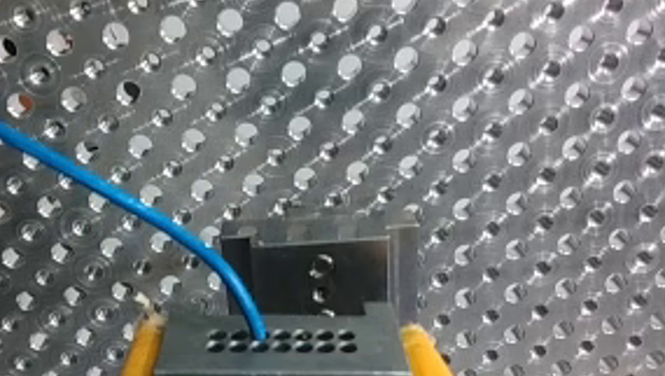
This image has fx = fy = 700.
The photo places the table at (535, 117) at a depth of 26.8 centimetres.
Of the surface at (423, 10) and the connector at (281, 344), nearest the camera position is the connector at (281, 344).
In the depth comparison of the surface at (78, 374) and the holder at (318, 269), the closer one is the holder at (318, 269).
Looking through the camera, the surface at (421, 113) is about 26.4 centimetres away.
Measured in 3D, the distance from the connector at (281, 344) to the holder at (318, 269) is 2.5 centimetres.
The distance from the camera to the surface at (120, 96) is 25.3 centimetres.
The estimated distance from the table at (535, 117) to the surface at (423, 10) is 5.8 centimetres.
